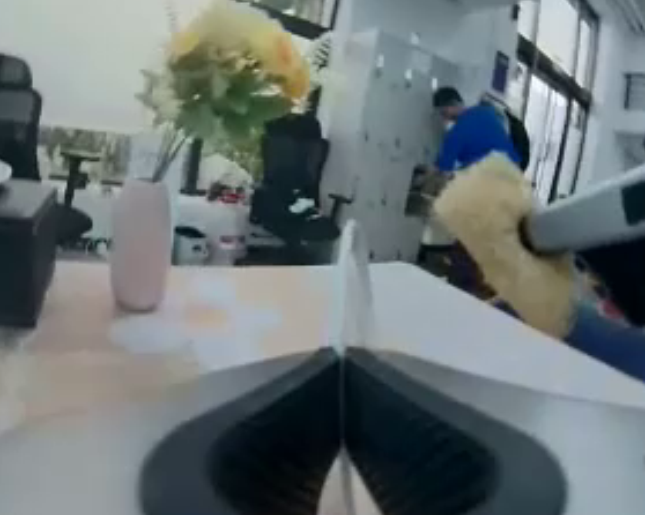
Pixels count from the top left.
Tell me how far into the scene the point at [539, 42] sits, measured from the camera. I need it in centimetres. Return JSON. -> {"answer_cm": 308.2}
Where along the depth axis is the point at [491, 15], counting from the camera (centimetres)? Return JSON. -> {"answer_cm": 261.9}
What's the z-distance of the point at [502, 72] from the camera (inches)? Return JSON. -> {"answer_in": 115.4}
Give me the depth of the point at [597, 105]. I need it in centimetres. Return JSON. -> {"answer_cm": 353.8}
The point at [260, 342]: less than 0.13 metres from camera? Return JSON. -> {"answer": false}
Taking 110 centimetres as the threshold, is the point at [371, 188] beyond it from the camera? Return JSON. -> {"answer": true}
